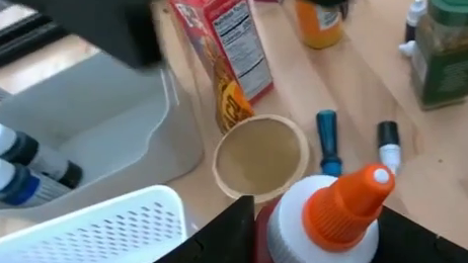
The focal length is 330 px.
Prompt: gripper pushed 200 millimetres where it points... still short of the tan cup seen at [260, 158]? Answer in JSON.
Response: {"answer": false}

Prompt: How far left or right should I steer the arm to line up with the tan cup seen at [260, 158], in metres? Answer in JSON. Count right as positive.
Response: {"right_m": -0.020}

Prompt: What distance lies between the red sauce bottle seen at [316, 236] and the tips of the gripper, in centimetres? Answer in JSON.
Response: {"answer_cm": 3.5}

